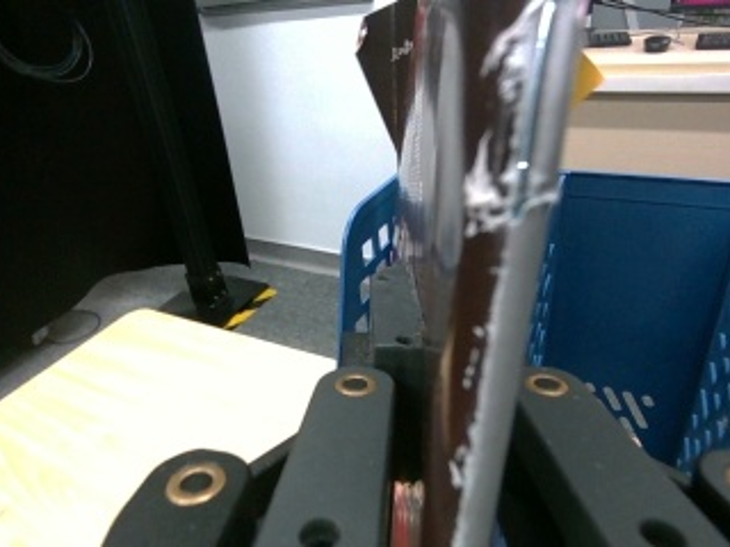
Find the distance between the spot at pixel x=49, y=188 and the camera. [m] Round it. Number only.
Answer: 1.44
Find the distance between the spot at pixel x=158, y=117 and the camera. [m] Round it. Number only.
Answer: 1.47
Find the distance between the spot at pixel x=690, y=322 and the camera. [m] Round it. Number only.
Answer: 0.26
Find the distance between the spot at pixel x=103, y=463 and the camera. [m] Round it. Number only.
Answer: 0.47
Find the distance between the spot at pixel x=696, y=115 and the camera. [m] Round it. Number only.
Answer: 1.13
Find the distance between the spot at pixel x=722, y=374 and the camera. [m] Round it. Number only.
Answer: 0.22
